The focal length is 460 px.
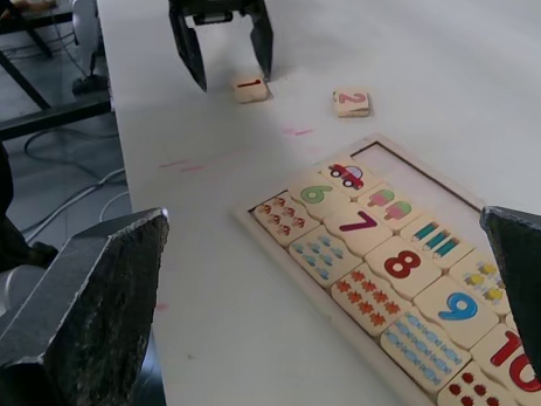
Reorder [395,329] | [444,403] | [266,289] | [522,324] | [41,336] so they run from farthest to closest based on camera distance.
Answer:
[266,289], [395,329], [444,403], [522,324], [41,336]

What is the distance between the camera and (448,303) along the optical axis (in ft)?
0.760

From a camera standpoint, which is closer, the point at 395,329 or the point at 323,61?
the point at 395,329

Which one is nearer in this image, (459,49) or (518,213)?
(518,213)

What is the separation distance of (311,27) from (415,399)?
1.264 feet

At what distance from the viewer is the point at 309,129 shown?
35.1cm

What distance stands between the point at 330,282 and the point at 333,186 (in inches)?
2.93

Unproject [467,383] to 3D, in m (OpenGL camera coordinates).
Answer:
(0.088, -0.081, -0.203)

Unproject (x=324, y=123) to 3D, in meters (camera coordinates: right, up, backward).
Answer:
(0.042, 0.062, -0.356)

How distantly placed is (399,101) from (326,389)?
0.799ft

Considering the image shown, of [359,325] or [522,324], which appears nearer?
[522,324]

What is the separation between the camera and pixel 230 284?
0.838 feet

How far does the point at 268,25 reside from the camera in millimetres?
400

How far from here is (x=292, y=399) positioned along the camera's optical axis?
0.208m

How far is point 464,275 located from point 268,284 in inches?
4.16

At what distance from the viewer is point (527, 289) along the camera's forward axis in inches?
3.29

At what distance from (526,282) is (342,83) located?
0.332m

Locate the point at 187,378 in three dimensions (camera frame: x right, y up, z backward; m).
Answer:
(-0.039, -0.083, -0.219)

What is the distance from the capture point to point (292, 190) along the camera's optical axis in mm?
300

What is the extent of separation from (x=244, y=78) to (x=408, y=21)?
0.197m

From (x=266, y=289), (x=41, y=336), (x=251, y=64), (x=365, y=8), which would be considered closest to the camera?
(x=41, y=336)

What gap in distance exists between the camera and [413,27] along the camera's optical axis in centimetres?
45.9

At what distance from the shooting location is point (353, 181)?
0.983ft
